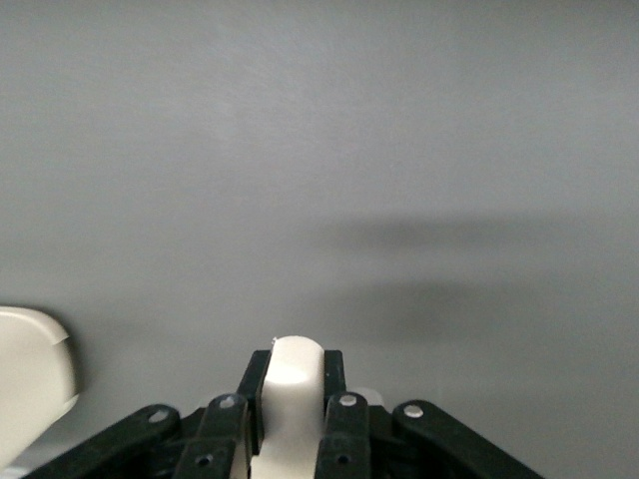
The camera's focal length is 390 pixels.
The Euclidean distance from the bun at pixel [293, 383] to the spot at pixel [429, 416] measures 4.9cm.
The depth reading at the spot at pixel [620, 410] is 42.1cm.
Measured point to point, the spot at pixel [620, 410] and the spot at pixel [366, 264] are 32.6cm apart.
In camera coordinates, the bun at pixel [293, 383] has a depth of 13.5cm.
